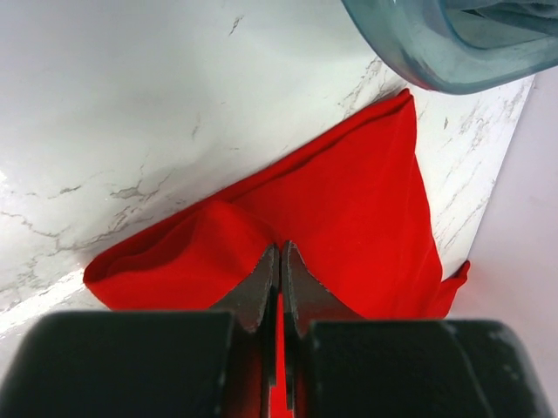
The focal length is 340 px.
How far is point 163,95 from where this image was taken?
0.134 meters

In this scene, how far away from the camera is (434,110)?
27.2 cm

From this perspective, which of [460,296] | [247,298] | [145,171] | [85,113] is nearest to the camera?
[247,298]

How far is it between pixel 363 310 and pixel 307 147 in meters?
0.233

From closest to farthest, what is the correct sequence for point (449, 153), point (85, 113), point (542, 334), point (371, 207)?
point (85, 113), point (371, 207), point (449, 153), point (542, 334)

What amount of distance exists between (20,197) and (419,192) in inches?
11.27

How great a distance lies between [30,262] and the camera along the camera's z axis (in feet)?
0.436

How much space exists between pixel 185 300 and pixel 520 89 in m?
0.403

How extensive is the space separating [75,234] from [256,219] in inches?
3.66

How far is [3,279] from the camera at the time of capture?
130 millimetres

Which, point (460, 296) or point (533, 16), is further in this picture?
point (460, 296)

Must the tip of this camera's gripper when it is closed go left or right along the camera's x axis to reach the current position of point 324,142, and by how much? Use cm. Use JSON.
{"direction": "right", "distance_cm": 2.6}

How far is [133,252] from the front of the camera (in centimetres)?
15.8

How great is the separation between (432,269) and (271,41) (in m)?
0.382

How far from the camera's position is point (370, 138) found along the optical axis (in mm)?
224

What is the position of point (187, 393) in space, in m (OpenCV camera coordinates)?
(-0.008, 0.016, 0.029)

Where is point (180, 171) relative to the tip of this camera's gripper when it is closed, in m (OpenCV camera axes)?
(-0.045, -0.036, 0.007)

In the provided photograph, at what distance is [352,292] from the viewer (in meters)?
0.327

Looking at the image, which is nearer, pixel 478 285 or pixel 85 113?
pixel 85 113

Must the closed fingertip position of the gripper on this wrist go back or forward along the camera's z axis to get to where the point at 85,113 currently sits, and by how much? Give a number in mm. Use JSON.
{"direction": "back", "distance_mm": 29}

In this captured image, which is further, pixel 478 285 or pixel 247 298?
pixel 478 285

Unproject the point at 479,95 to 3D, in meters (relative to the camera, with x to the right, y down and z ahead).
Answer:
(0.178, -0.106, 0.310)

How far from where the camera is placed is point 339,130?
0.681 feet

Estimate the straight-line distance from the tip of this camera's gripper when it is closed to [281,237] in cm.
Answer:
7.3

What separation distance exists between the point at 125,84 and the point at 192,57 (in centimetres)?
2.8

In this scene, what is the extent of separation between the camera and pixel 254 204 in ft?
0.628

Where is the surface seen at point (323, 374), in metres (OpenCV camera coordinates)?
(0.004, 0.015, 0.031)
